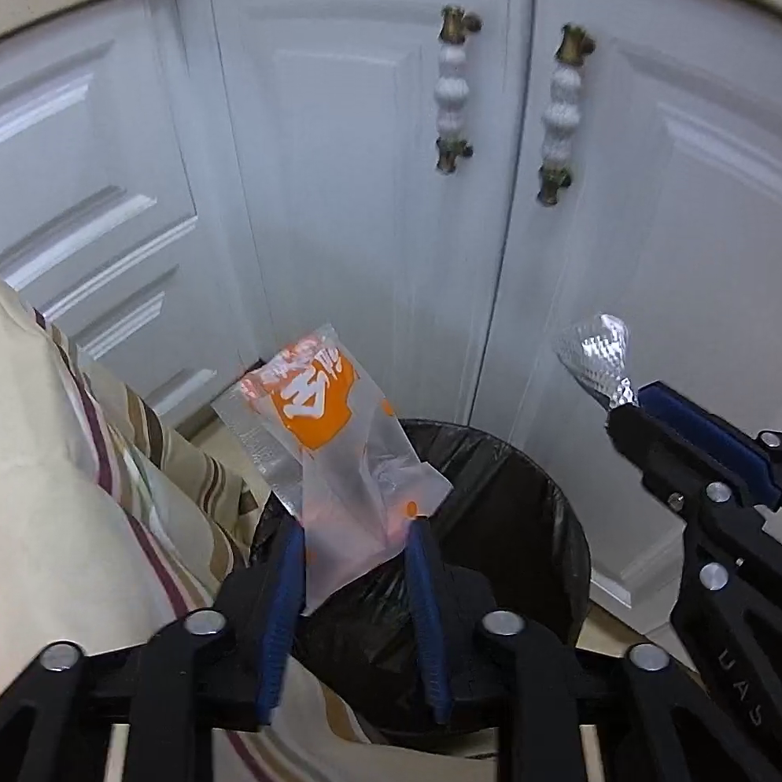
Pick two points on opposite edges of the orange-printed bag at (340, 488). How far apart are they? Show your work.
Physical size ≈ 5.8 cm
Edge pixels: (261, 367), (386, 558)
Apparent size = √((386 - 261)² + (558 - 367)²) = 228 px
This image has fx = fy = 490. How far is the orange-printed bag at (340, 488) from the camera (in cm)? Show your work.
Distance = focal length × physical size / apparent size = 490 × 5.8 / 228 = 12.5 cm
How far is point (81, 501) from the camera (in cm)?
15.8
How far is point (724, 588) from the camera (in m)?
0.07
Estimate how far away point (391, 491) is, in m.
0.13
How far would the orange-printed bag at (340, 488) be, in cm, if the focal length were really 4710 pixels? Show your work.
Distance = focal length × physical size / apparent size = 4710 × 5.8 / 228 = 119.8 cm
